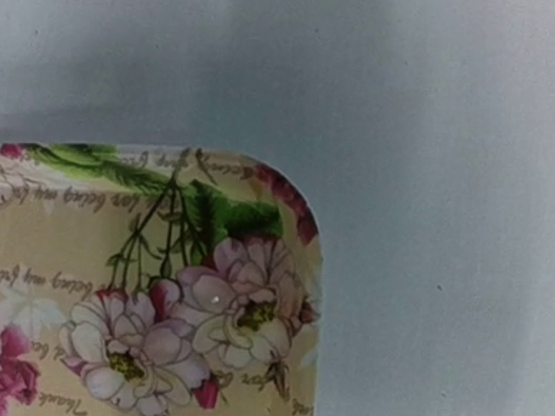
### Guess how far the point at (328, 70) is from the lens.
115 millimetres

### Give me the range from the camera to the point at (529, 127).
110 millimetres

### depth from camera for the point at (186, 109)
118 millimetres

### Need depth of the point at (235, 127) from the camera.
117 millimetres

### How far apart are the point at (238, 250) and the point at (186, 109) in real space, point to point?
37 millimetres

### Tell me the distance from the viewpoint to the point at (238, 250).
115 millimetres

